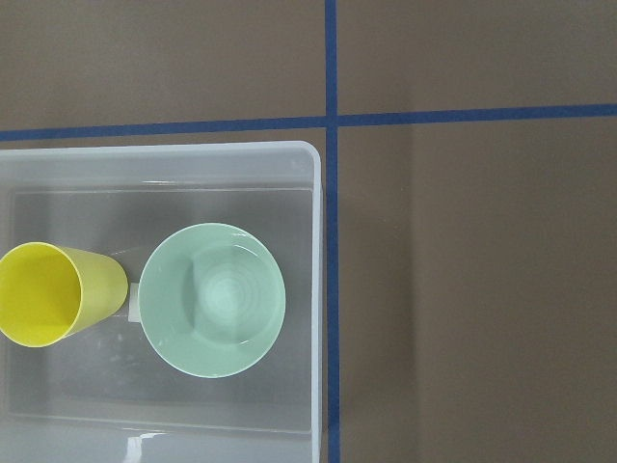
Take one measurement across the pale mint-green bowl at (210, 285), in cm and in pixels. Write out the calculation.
Actual size ~ 12.2 cm
Edge pixels: (211, 223), (211, 377)
Size in the image = 377 - 223 = 154 px
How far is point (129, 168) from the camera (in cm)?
35.5
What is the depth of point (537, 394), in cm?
36.1
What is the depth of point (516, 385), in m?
0.36
